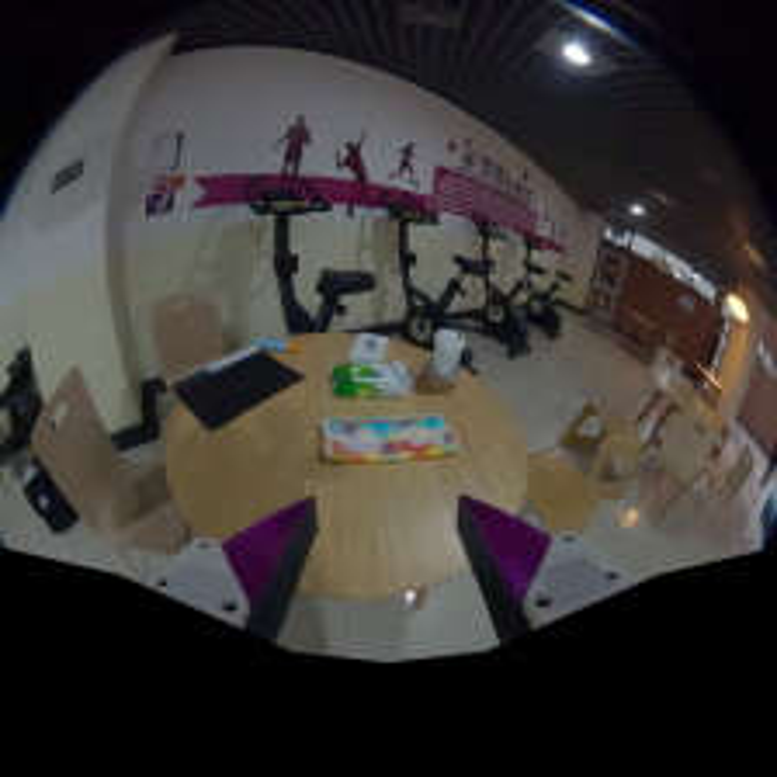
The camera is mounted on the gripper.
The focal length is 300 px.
Operator: length the folded towel please
Robot: About 0.284 m.
Operator: between the round wooden table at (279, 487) and the folded towel which is further from camera
Robot: the folded towel
